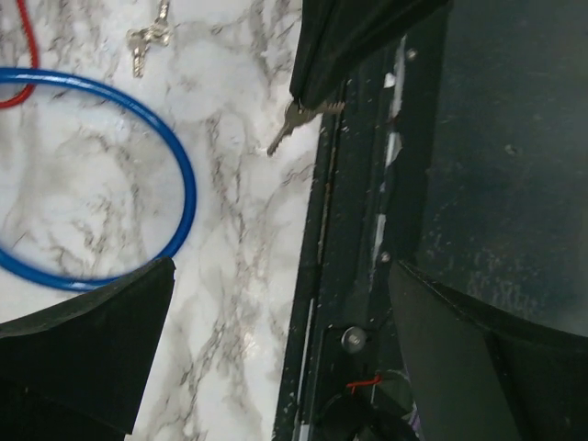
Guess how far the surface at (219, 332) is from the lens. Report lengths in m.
0.363 meters
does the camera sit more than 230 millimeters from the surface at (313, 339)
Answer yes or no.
yes
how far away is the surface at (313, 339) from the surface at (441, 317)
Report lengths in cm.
32.2 centimeters
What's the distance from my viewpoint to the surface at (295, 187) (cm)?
38.3 centimeters
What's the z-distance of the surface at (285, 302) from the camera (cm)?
38.4 centimeters
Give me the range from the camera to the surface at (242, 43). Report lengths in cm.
35.7 centimeters
